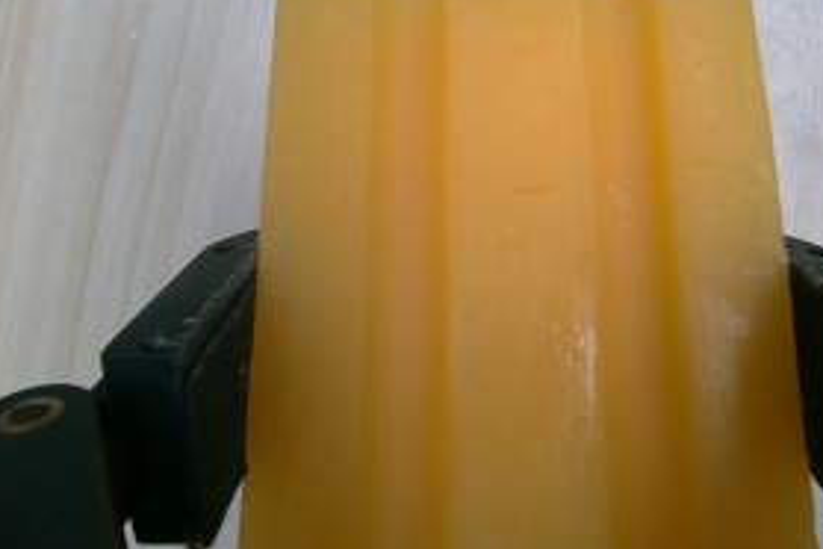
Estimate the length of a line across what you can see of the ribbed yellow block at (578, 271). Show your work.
Physical size ~ 6.5 cm
Edge pixels: (261, 271), (783, 271)
Size in pixels = 783 - 261 = 522 px
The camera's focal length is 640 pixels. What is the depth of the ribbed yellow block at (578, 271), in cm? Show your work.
Distance = focal length * physical size / size in pixels = 640 * 6.5 / 522 = 8.0 cm
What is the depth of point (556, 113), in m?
0.082
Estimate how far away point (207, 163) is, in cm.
19.5
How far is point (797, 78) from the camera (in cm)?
19.2
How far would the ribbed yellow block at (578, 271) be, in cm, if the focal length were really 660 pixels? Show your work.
Distance = focal length * physical size / size in pixels = 660 * 6.5 / 522 = 8.2 cm
